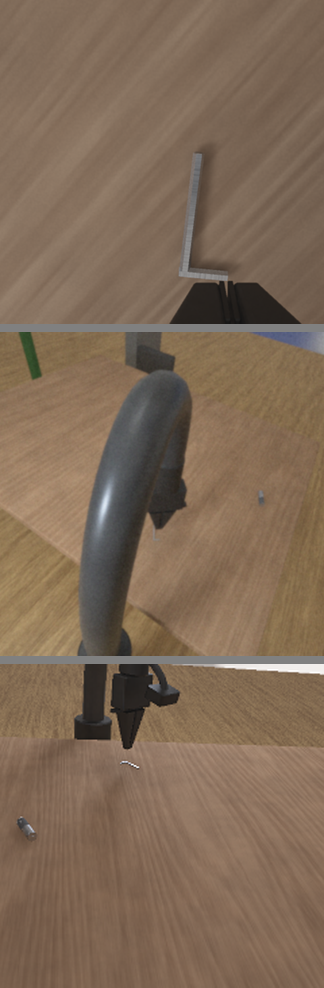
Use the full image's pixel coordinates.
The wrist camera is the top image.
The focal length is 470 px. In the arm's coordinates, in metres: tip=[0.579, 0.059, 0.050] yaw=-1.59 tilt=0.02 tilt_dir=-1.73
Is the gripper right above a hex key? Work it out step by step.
Hex key: pixel (192, 226)
Spot straight below the gripper: (213, 240)
Offset right in the picture ≈ -0.007 m
Offset up in the picture ≈ 0.006 m
Picture right, in the arm's axes = (cos(yaw), sin(yaw)) = (cos(-1.59), sin(-1.59)) = (-0.019, -1.000)
Picture up, in the arm's axes = (-sin(yaw), cos(yaw)) = (1.000, -0.019)
Move = offset right × picture right + offset up × picture up = -0.007 × (-0.019, -1.000) + 0.006 × (1.000, -0.019) = (0.006, 0.007) m
Target = tip + move = (0.579, 0.059) + (0.006, 0.007) = (0.585, 0.066) m
Length of the move = √(0.006² + 0.007²) = 0.009 m
Lined up (within 0.02 m)? 0.009 < 0.02, so yes
